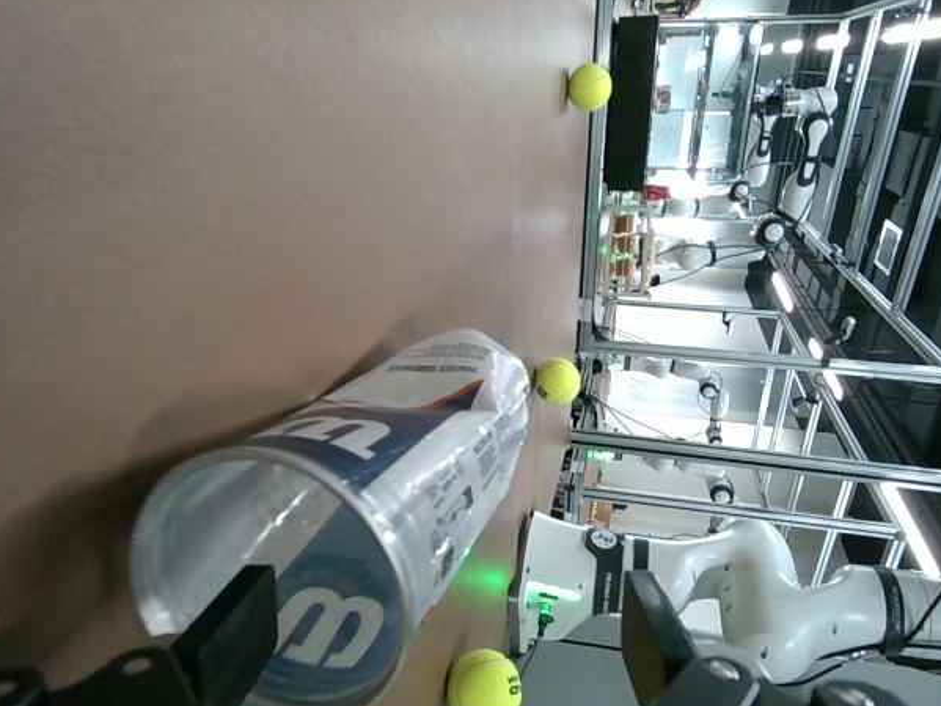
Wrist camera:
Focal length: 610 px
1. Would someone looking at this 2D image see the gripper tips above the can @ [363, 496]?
nope
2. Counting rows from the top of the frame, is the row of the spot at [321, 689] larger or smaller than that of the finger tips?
larger
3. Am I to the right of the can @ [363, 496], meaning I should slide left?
yep
